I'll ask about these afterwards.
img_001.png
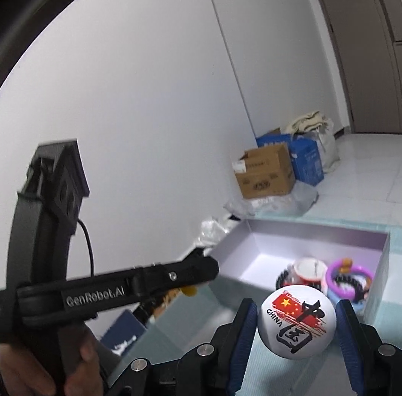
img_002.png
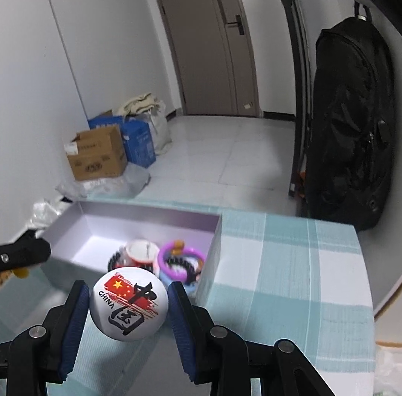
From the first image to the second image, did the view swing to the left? No
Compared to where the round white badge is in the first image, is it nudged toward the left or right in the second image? Left
